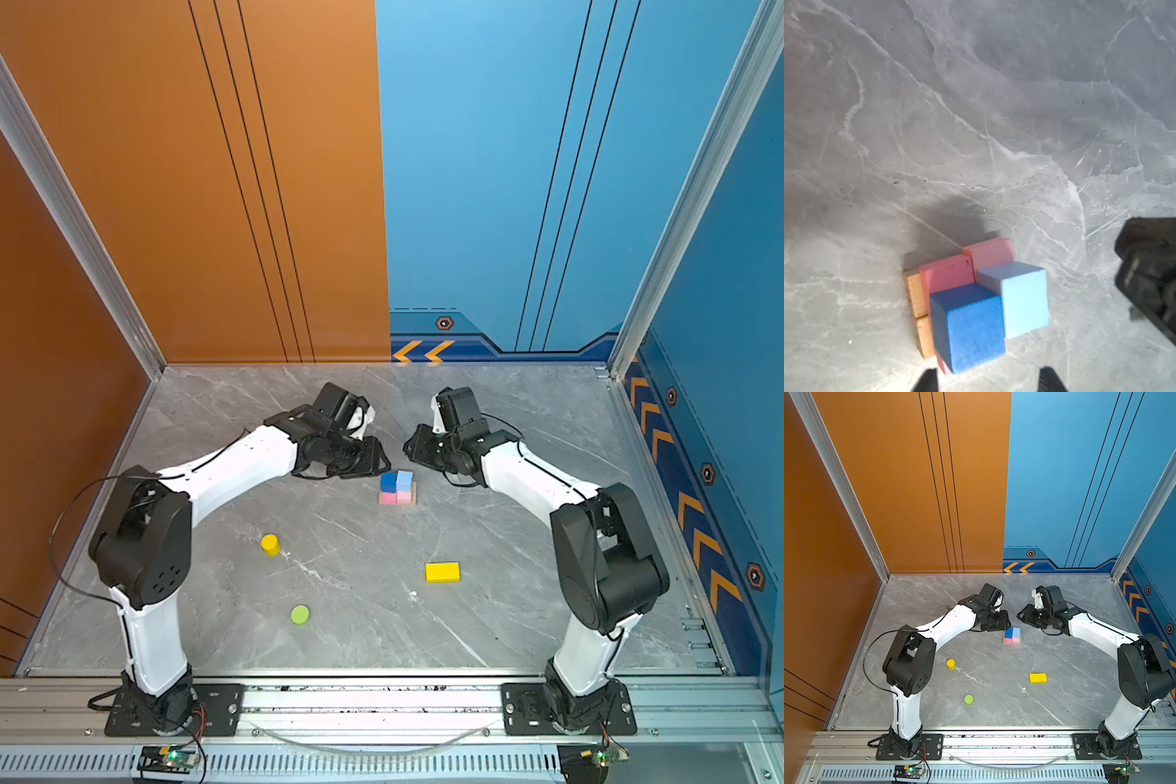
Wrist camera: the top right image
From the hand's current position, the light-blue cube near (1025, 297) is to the right.
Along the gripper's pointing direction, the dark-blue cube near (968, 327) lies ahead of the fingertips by 3.4 cm.
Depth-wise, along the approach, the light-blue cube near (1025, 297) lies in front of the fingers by 5.2 cm.
